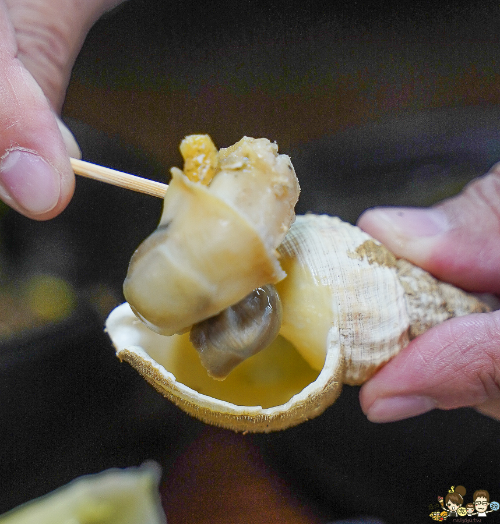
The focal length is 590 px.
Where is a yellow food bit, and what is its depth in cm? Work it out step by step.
Pixel: (199, 158)
Opposite edges: (194, 134), (205, 185)
Size in the image = √((205 − 194)² + (185 − 134)²) = 52 px
True size ≈ 1.3 cm
Distance = focal length × true size ÷ size in the image = 590 × 1.3 ÷ 52 = 14.8 cm
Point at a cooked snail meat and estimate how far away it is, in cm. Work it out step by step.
Pixel: (212, 234)
Opposite edges: (150, 327), (275, 145)
Size in the image = √((275 − 150)² + (327 − 145)²) = 221 px
True size ≈ 5.4 cm
Distance = focal length × true size ÷ size in the image = 590 × 5.4 ÷ 221 = 14.4 cm
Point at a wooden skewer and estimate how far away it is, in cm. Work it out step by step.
Pixel: (119, 178)
Opposite edges: (71, 164), (165, 192)
Size in the image = √((165 − 71)² + (192 − 164)²) = 98 px
True size ≈ 2.6 cm
Distance = focal length × true size ÷ size in the image = 590 × 2.6 ÷ 98 = 15.7 cm
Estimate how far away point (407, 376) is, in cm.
18.2
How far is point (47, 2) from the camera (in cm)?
20.4
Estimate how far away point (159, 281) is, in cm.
14.0
